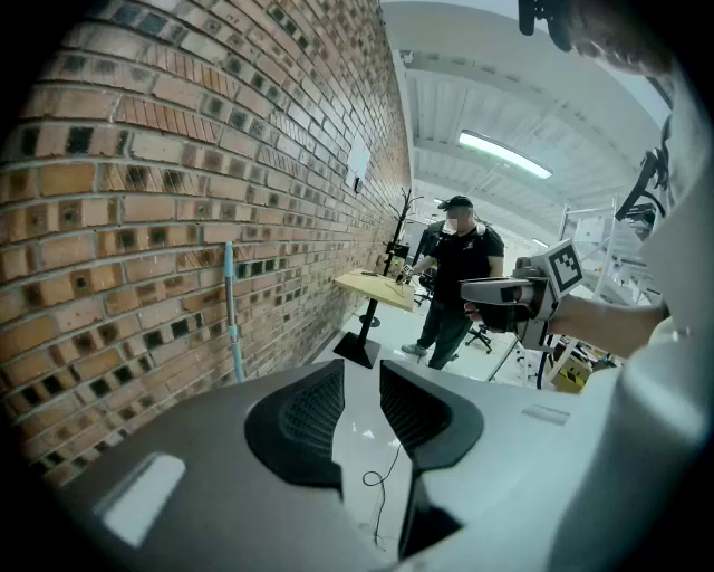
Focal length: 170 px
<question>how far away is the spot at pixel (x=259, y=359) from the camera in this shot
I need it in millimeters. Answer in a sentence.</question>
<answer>From where the picture was taken, the spot at pixel (x=259, y=359) is about 695 millimeters away.</answer>
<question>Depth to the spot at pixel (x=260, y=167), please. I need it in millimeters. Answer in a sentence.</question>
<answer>The distance between the camera and the spot at pixel (x=260, y=167) comes out to 399 millimeters.</answer>
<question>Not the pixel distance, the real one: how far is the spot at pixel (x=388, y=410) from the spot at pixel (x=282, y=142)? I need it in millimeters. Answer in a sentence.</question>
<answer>A string stretched from the spot at pixel (x=388, y=410) to the spot at pixel (x=282, y=142) would measure 676 millimeters.</answer>
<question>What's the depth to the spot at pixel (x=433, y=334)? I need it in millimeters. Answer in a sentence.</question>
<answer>The depth of the spot at pixel (x=433, y=334) is 1623 millimeters.</answer>
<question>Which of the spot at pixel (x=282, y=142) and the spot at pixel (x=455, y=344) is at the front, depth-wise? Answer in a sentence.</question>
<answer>Comparing the spot at pixel (x=282, y=142) and the spot at pixel (x=455, y=344), the smaller distance from the camera belongs to the spot at pixel (x=282, y=142).</answer>
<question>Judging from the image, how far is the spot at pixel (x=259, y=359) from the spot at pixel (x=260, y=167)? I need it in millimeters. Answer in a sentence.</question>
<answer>The vector from the spot at pixel (x=259, y=359) to the spot at pixel (x=260, y=167) has a length of 792 millimeters.</answer>
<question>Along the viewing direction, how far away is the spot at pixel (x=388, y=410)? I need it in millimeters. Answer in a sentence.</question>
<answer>The camera is separated from the spot at pixel (x=388, y=410) by 86 millimeters.</answer>
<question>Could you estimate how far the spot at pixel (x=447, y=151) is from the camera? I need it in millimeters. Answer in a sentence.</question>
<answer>From the viewpoint of this photo, the spot at pixel (x=447, y=151) is 2186 millimeters away.</answer>
